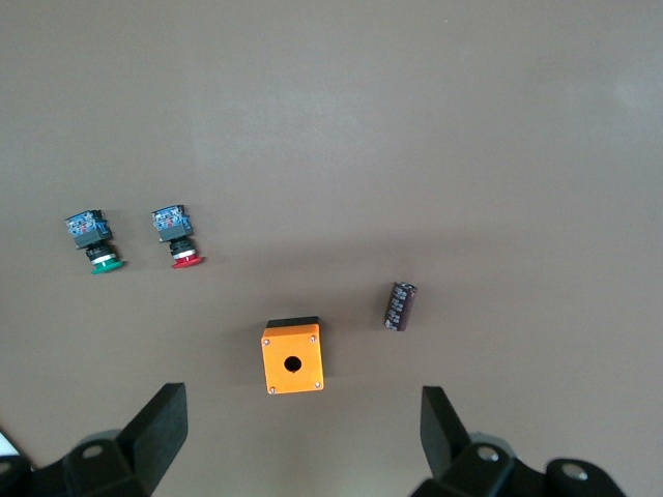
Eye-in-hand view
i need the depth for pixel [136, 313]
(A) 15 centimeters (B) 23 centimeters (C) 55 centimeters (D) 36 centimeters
(C)
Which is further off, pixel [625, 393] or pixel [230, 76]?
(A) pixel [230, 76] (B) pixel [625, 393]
(B)
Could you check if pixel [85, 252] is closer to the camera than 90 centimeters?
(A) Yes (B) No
(A)
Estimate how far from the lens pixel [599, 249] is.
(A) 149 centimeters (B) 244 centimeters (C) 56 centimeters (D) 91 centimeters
(C)
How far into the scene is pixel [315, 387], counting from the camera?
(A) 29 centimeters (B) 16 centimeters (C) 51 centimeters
(C)
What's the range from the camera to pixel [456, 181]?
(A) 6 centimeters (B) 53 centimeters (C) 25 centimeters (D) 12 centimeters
(B)
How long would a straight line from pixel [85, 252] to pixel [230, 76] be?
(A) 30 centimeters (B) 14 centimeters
(A)
